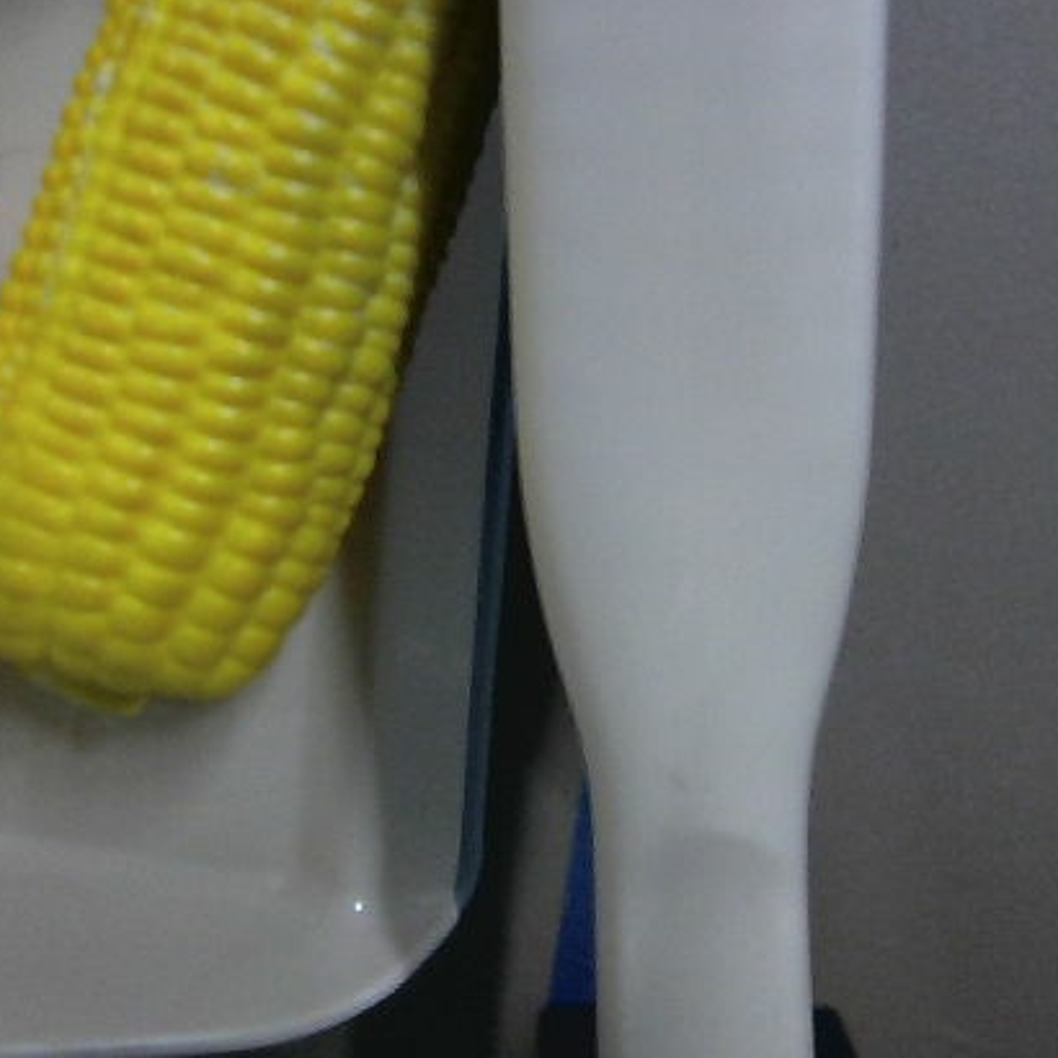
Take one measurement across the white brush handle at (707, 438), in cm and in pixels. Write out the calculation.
Actual size ≈ 3.7 cm
Edges: (519, 438), (870, 438)
Size in pixels = 870 − 519 = 351 px
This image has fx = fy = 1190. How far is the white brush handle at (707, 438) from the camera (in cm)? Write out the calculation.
Distance from the camera = focal length × actual size ÷ size in pixels = 1190 × 3.7 ÷ 351 = 12.5 cm
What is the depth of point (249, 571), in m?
0.164
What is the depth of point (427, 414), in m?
0.190
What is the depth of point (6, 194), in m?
0.184
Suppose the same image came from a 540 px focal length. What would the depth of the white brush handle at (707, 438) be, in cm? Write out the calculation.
Distance from the camera = focal length × actual size ÷ size in pixels = 540 × 3.7 ÷ 351 = 5.7 cm
